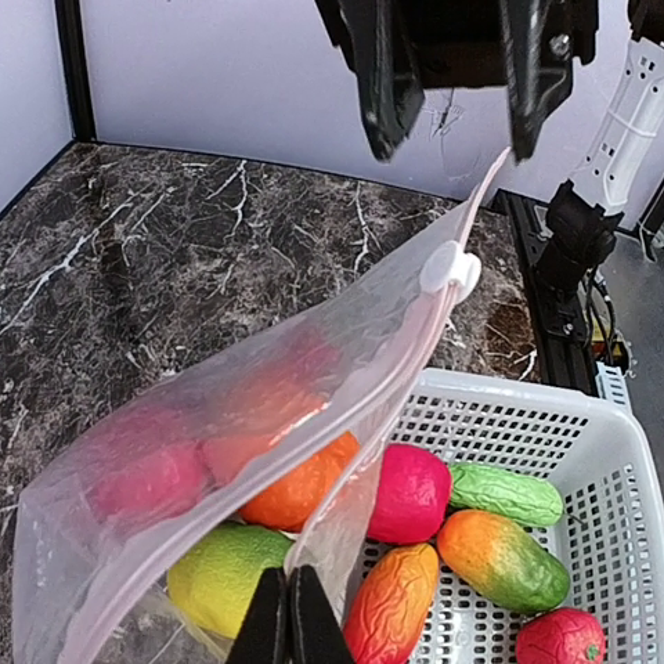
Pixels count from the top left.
1. Quick sanity check: is the red fruit at (565, 635) closer than 20 inches to the end effector tips?
Yes.
